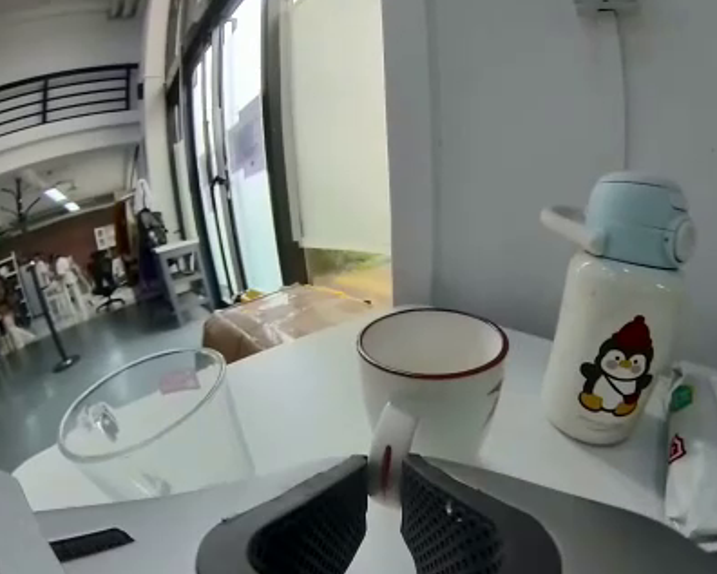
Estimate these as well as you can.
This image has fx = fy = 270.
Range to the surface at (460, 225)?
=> 43 cm.
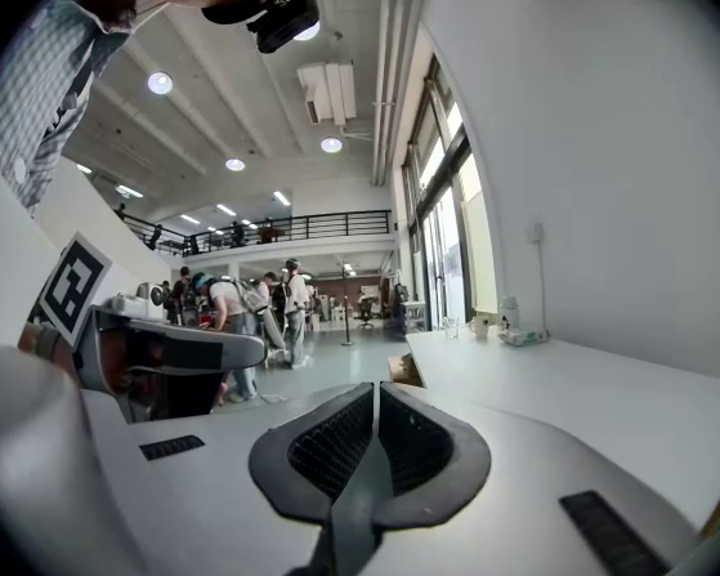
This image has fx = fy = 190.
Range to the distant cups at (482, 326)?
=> 78 cm.
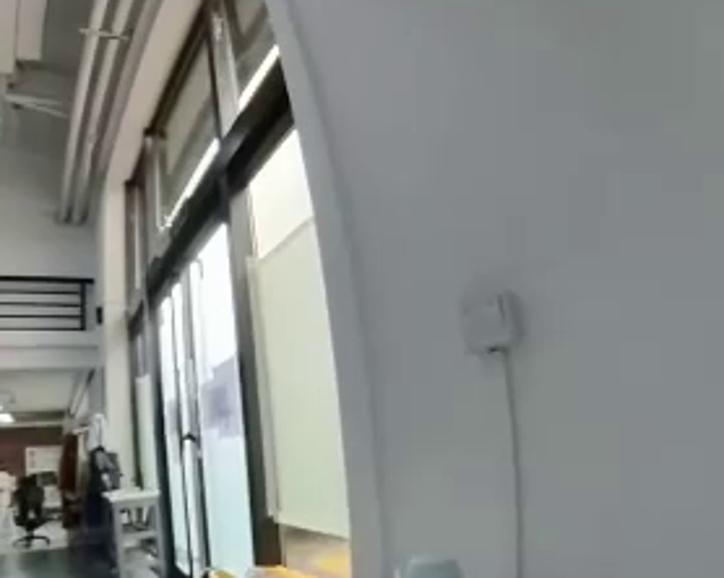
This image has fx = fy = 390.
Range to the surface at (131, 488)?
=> 281 cm.
